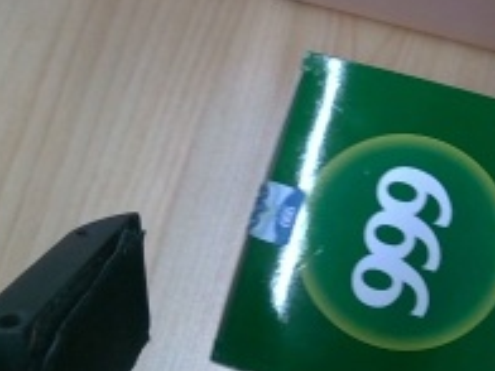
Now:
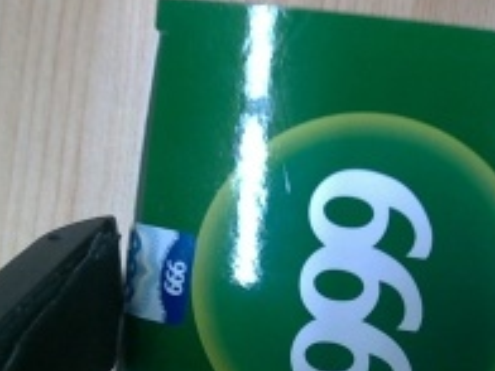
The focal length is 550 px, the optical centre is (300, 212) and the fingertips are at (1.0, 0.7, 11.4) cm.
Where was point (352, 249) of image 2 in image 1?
[401, 215]
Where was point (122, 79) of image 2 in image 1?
[229, 114]
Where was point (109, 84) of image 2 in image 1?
[220, 117]
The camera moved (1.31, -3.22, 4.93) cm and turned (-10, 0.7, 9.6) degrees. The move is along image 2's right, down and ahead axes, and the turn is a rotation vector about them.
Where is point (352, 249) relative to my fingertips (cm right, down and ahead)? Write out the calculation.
Same point in image 1: (401, 215)
Lens distortion: small
With the camera's turn undone = (401, 215) rotated by (10, -0.7, -9.6) degrees = (387, 102)
Disparity in y = 102 - 249 = -147 px
Pixels from centre = 102 - 212 = -110 px
Depth = (focal length * move down - pixels from centre * move ahead) / disparity = (550 * (-3.22) - (-110) * 4.93) / (-147) = (-1771 - (-542.3)) / (-147) = -1228.7 / (-147) = 8.4 cm
Right of the camera = (x - centre x) * depth / focal length = (352 - 300) * 8.4 / 550 = 0.8 cm
Down from the camera = (y - centre y) * depth / focal length = (249 - 212) * 8.4 / 550 = 0.6 cm
Offset = (right, down, depth) - fingertips = (0.8, 0.6, 8.4) - (1.0, 0.7, 11.4) = (-0.2, -0.1, -3.0) cm
Between the fingers? maybe
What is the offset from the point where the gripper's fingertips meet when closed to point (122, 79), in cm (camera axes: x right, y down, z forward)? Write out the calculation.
Same point in image 1: (229, 114)
Lens distortion: small
With the camera's turn undone = (229, 114) rotated by (10, -0.7, -9.6) degrees = (194, 26)
Disparity in x = 194 - 122 = 72 px
Pixels from centre = 194 - 300 = -106 px
Depth = (focal length * move right - pixels from centre * move ahead) / disparity = (550 * 1.31 - (-106) * 4.93) / 72 = (720.5 - (-522.58)) / 72 = 1243.08 / 72 = 17.3 cm
Right of the camera = (x - centre x) * depth / focal length = (122 - 300) * 17.3 / 550 = -5.6 cm
Down from the camera = (y - centre y) * depth / focal length = (79 - 212) * 17.3 / 550 = -4.2 cm
Offset = (right, down, depth) - fingertips = (-5.6, -4.2, 17.3) - (1.0, 0.7, 11.4) = (-6.6, -4.9, 5.9) cm
Between the fingers? no
